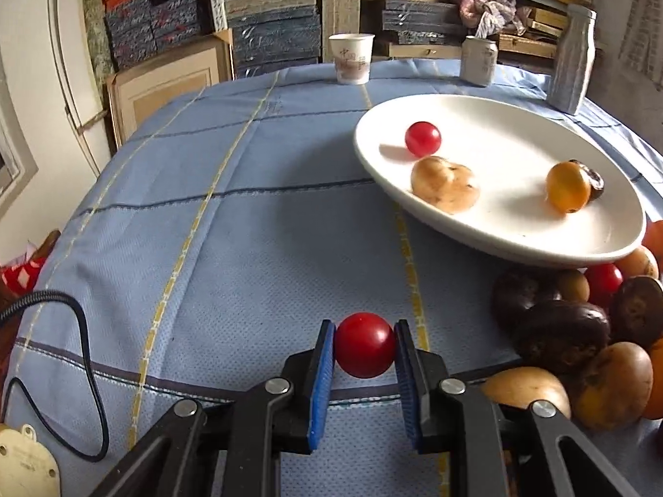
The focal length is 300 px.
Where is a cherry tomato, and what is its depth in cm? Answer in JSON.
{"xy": [363, 344], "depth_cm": 11.1}
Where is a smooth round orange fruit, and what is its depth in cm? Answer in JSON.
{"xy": [567, 183], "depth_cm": 17.8}
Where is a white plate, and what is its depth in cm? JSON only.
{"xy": [510, 146], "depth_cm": 27.4}
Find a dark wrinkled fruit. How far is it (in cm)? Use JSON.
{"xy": [559, 336], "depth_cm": 10.7}
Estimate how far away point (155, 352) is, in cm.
13.9
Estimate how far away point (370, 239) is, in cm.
19.5
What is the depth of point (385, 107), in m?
0.259
